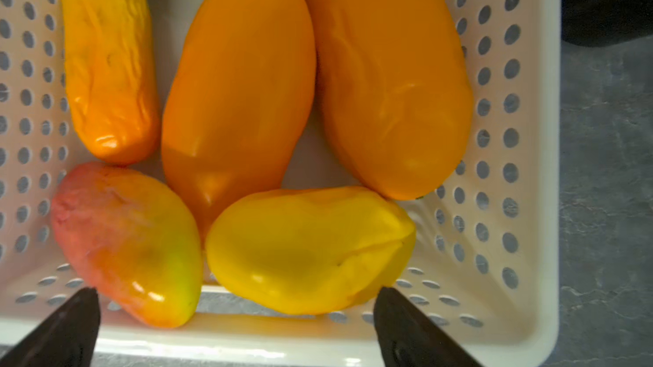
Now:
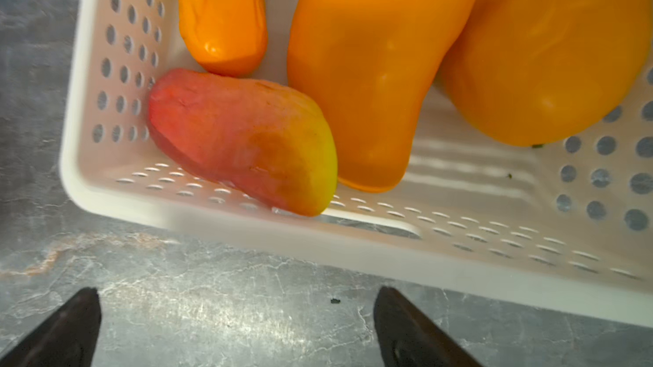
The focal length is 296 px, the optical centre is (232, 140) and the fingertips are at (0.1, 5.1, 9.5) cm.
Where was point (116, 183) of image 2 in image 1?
[15, 305]
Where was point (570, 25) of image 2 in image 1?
[401, 110]
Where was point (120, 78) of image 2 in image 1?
[18, 190]
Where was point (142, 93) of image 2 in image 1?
[51, 191]
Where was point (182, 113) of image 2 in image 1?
[62, 227]
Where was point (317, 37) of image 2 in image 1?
[184, 136]
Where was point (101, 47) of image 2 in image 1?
out of view
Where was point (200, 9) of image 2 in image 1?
[86, 111]
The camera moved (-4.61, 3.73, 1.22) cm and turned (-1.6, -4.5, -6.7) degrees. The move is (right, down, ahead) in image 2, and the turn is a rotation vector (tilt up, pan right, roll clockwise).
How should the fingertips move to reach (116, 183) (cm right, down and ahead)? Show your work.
Same point in image 1: (15, 305)
Lens distortion: small
Without the rotation = (15, 305) rotated by (1.6, 4.5, 6.7) degrees = (36, 263)
Disparity in x = 36 - 116 = -80 px
Pixels from centre = 36 - 232 = -196 px
Depth = (focal length · move right - pixels from centre · move ahead) / disparity = (296 · (-4.61) - (-196) · 1.22) / (-80) = (-1364.56 - (-239.12)) / (-80) = -1125.44 / (-80) = 14.1 cm
Right of the camera = (x - centre x) · depth / focal length = (116 - 232) · 14.1 / 296 = -5.5 cm
Down from the camera = (y - centre y) · depth / focal length = (183 - 140) · 14.1 / 296 = 2.0 cm
From the fingertips = (right, down, depth) - fingertips = (-5.5, 2.0, 14.1) - (0.1, 5.1, 9.5) = (-5.6, -3.1, 4.6) cm
Between the fingers? no
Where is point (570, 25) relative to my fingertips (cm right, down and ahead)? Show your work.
Same point in image 1: (401, 110)
Lens distortion: small
Without the rotation = (401, 110) rotated by (1.6, 4.5, 6.7) degrees = (437, 122)
Disparity in x = 437 - 570 = -133 px
Pixels from centre = 437 - 232 = 205 px
Depth = (focal length · move right - pixels from centre · move ahead) / disparity = (296 · (-4.61) - 205 · 1.22) / (-133) = (-1364.56 - 250.1) / (-133) = -1614.66 / (-133) = 12.1 cm
Right of the camera ≈ 13.8 cm
Down from the camera ≈ -4.4 cm
From the fingertips = (right, down, depth) - fingertips = (13.8, -4.4, 12.1) - (0.1, 5.1, 9.5) = (13.7, -9.5, 2.6) cm
Between the fingers? no
